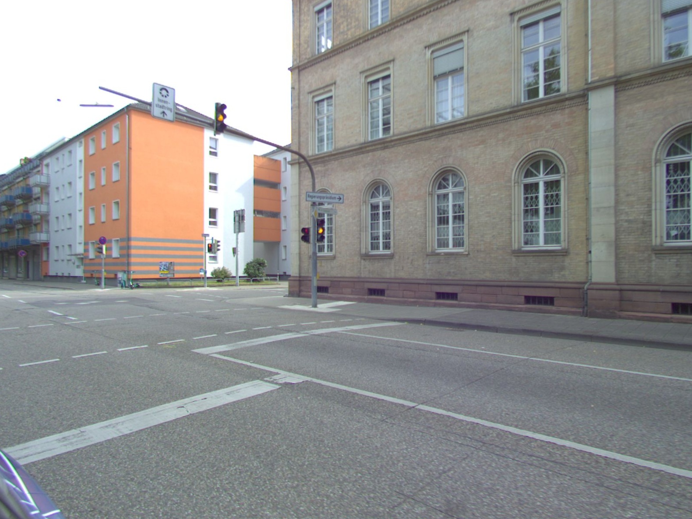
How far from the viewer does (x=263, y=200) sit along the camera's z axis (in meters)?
40.8

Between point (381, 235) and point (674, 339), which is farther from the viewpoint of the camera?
point (381, 235)

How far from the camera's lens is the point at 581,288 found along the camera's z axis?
37.5 feet

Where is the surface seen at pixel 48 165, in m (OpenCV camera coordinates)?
(-29.95, -9.19, 44.96)

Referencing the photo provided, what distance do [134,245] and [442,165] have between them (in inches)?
961

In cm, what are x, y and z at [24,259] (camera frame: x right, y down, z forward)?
(-3716, 3, 5176)

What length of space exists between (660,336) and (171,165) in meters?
32.2

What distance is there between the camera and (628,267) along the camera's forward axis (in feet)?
34.6

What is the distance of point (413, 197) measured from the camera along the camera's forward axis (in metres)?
15.3

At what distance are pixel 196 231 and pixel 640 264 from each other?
3042 cm

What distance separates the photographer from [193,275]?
3401cm

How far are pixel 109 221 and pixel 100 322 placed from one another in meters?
25.1

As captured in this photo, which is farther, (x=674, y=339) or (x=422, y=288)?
(x=422, y=288)

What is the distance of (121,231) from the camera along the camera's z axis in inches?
1256

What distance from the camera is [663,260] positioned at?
10.1 metres

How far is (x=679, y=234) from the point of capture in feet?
34.5

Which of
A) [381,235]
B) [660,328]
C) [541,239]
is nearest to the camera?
[660,328]

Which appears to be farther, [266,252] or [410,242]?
[266,252]

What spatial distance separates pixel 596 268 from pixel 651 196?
81.0 inches

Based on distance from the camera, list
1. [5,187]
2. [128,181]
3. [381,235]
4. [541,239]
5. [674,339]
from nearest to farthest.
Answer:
[674,339]
[541,239]
[381,235]
[128,181]
[5,187]

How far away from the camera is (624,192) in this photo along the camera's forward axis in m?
10.6

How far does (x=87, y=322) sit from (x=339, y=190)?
32.7 ft

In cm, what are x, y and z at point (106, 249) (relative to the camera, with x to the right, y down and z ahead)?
(-1802, -77, 3352)
